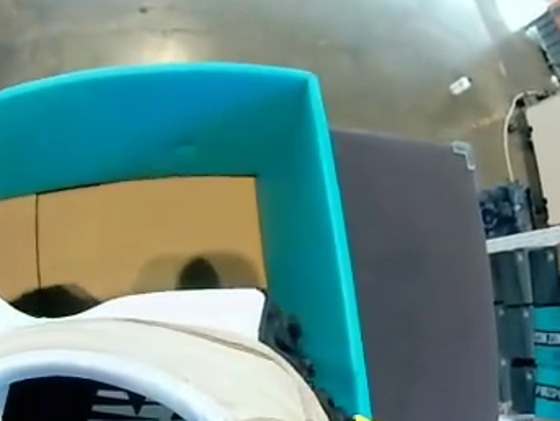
What's the straight distance from the surface at (x=195, y=18) over to the surface at (x=520, y=177)? (Unit: metres) Roughly is fine.
2.0 meters
What's the straight distance from the surface at (x=111, y=49) over to the surface at (x=320, y=30)? (Unit: metres) Roughly is fine.
0.9 meters
What's the straight distance from the surface at (x=54, y=177) over to the surface at (x=361, y=75)? (Unit: metres) Roughly is fine.
1.5 meters
camera to the surface at (x=154, y=268) distance pls
(Unit: metres) Roughly is fine.
0.3 meters
Is the distance from the camera to the surface at (x=195, y=18) greater than the distance to the surface at (x=54, y=177)? (yes/no)
Yes
distance camera the surface at (x=520, y=177)
(Unit: metres) Roughly is fine.
1.7 meters
Quick one: depth of the surface at (x=111, y=49)? (Unit: metres) Roughly is fine.
1.2 meters
Tell me how far into the scene the surface at (x=361, y=75) sits, measured from the camera. (Unit: metres) Roughly is fine.
1.5 meters
